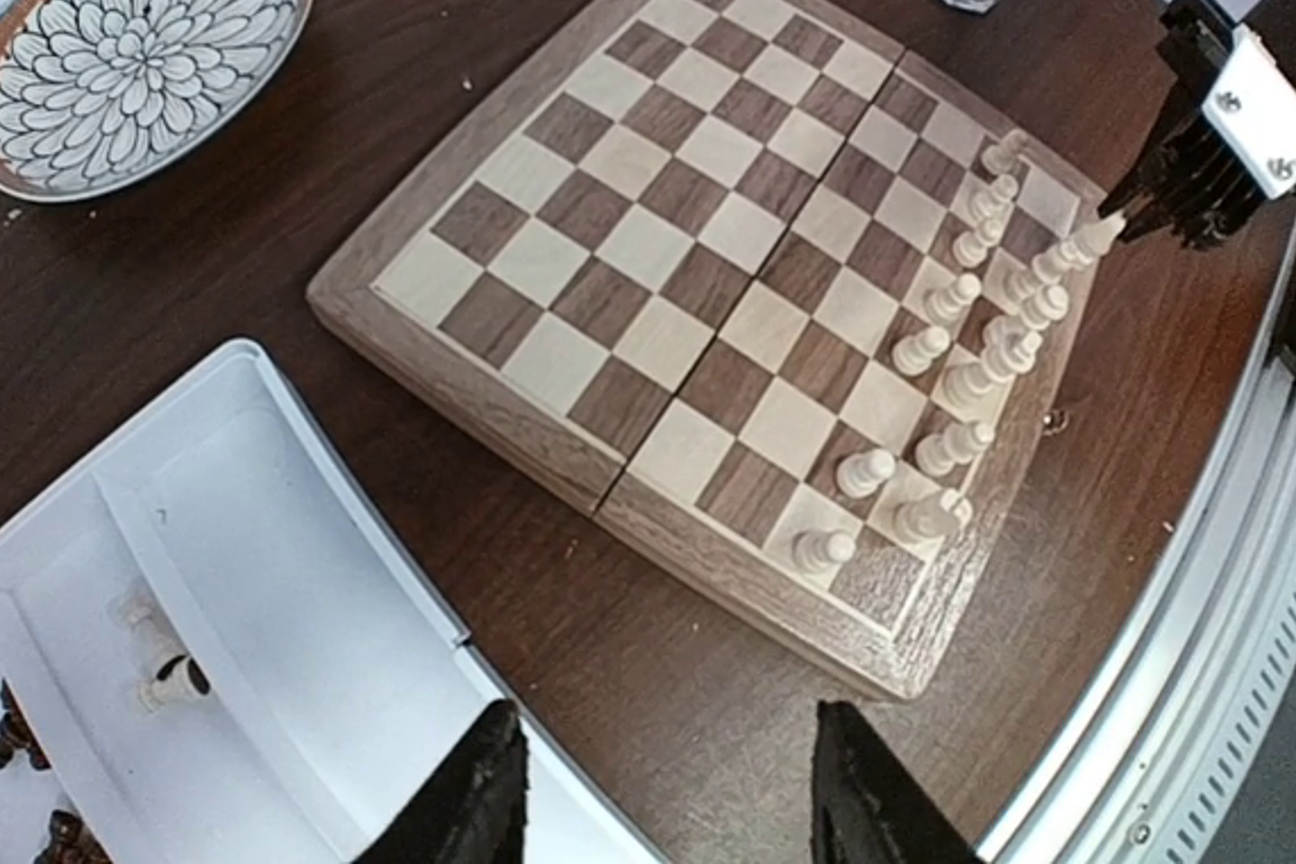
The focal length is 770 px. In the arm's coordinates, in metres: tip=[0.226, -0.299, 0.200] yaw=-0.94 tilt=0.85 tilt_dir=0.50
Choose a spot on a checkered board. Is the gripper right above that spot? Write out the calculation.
Checkered board: pixel (652, 275)
Spot straight below the gripper: (598, 689)
Error right in the image ~ 0.015 m
Error up in the image ~ 0.158 m
Image right, in the arm's axes = (cos(yaw), sin(yaw)) = (cos(-0.94), sin(-0.94)) = (0.590, -0.808)
Image up, in the arm's axes = (-sin(yaw), cos(yaw)) = (0.808, 0.590)
Move = error right * image right + error up * image up = 0.015 * (0.590, -0.808) + 0.158 * (0.808, 0.590) = (0.137, 0.081) m
Target = tip + move = (0.226, -0.299) + (0.137, 0.081) = (0.363, -0.218) m
Distance to move = sqrt(0.137**2 + 0.081**2) = 0.159 m
Lined up (within 0.02 m)? 0.159 >= 0.02, so no
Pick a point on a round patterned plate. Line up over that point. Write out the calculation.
Round patterned plate: pixel (157, 26)
Spot straight below the gripper: (598, 689)
Error right in the image ~ -0.261 m
Error up in the image ~ 0.302 m
Image right, in the arm's axes = (cos(yaw), sin(yaw)) = (cos(-0.94), sin(-0.94)) = (0.590, -0.808)
Image up, in the arm's axes = (-sin(yaw), cos(yaw)) = (0.808, 0.590)
Move = error right * image right + error up * image up = -0.261 * (0.590, -0.808) + 0.302 * (0.808, 0.590) = (0.090, 0.389) m
Target = tip + move = (0.226, -0.299) + (0.090, 0.389) = (0.316, 0.090) m
Distance to move = sqrt(0.090**2 + 0.389**2) = 0.399 m
Lined up before moving (within 0.02 m)? 0.399 >= 0.02, so no
